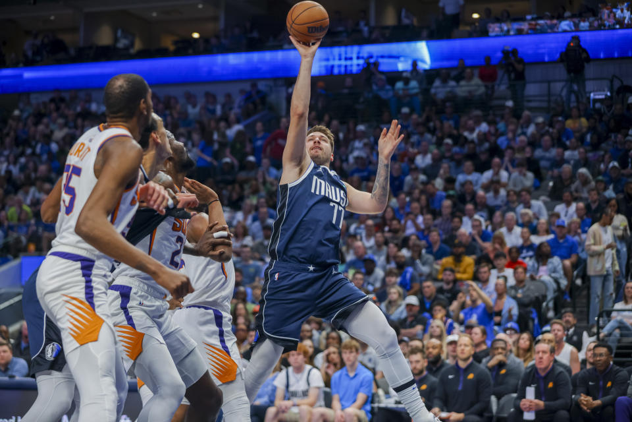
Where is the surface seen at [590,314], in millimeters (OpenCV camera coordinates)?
(4149, 1565, 11023)

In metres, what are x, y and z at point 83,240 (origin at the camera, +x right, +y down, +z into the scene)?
(-1.14, 0.14, 3.59)

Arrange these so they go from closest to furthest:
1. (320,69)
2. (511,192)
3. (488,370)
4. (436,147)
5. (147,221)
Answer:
1. (147,221)
2. (488,370)
3. (511,192)
4. (436,147)
5. (320,69)

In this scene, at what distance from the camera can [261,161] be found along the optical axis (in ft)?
60.0

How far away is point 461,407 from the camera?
8711 mm

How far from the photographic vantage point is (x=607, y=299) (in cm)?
1100

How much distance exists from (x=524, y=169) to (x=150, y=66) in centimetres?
1489

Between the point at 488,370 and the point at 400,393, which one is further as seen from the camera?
the point at 488,370

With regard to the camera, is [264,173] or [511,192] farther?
[264,173]

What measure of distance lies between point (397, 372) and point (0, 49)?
26642 mm

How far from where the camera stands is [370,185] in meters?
15.1

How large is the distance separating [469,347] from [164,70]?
1841 centimetres

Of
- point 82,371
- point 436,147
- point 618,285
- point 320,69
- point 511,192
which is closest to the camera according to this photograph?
point 82,371

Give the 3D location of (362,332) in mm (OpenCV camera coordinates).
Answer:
(323, 844, 5074)

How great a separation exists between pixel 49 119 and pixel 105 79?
10.8ft

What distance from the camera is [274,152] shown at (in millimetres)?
18031

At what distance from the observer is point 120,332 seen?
14.4ft

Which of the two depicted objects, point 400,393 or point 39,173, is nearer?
point 400,393

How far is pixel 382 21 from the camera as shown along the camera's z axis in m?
25.2

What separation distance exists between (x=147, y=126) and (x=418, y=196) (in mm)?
10591

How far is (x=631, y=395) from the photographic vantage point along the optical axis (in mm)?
8102

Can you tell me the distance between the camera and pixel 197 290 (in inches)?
212

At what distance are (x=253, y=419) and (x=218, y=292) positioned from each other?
452cm
